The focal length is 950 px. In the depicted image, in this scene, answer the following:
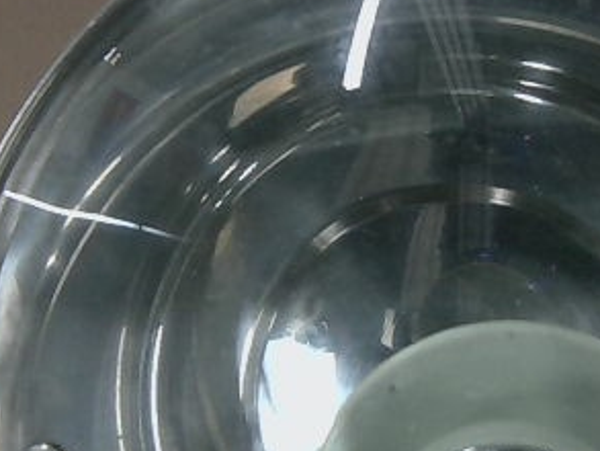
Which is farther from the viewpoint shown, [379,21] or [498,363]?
[379,21]

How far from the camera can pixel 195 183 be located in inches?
9.72

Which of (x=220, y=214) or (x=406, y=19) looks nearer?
(x=406, y=19)

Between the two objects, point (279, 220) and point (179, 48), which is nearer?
point (179, 48)

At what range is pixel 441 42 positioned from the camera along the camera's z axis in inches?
8.96

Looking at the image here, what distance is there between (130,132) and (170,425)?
8.2 cm

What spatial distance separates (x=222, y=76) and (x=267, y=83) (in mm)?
12

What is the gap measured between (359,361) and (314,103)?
0.07 meters

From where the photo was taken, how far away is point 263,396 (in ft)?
0.94

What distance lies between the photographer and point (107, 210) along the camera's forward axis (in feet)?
0.76

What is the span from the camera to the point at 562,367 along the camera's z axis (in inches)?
5.89

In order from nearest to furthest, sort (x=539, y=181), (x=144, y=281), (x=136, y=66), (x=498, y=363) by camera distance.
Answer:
(x=498, y=363), (x=136, y=66), (x=144, y=281), (x=539, y=181)

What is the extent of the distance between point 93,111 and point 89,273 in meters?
0.04

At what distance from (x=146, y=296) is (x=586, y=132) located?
0.12m

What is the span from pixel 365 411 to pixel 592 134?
5.22 inches

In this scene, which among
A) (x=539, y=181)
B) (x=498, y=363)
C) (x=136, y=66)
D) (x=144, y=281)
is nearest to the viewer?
(x=498, y=363)

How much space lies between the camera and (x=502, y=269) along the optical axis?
286 mm

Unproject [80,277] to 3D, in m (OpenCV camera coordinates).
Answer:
(-0.051, 0.012, 0.233)

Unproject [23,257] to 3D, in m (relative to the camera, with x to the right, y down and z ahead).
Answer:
(-0.061, 0.007, 0.222)

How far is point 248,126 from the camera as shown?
243 mm

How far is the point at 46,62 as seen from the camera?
0.35m

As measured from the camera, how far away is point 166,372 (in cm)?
25.9

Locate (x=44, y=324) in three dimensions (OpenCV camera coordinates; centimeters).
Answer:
(-5.8, 2.3, 22.9)
